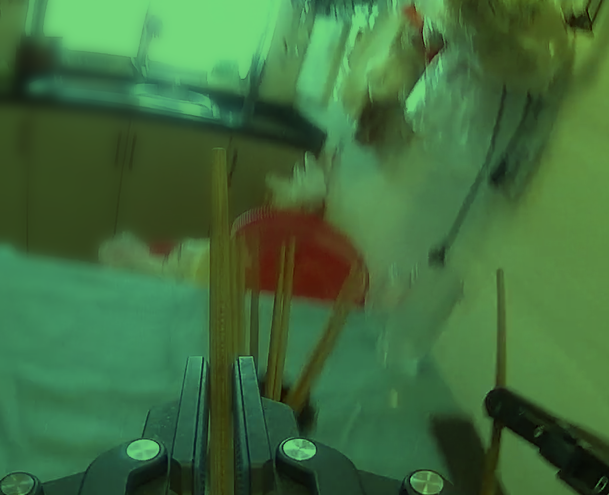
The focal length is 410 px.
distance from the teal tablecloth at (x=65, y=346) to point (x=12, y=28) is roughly 181.0 centimetres
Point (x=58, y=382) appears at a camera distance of 34.8 centimetres.
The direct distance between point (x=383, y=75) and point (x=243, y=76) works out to 107.7 centimetres.
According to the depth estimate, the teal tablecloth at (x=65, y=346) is 39.2 centimetres from the camera.
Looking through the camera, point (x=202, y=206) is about 149.9 centimetres away.
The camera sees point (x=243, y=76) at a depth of 182.6 centimetres.
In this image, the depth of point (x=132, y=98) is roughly 133.8 centimetres.
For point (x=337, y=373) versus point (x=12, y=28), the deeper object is point (x=12, y=28).
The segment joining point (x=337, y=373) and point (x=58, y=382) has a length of 35.1 centimetres.
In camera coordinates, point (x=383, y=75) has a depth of 94.4 centimetres.
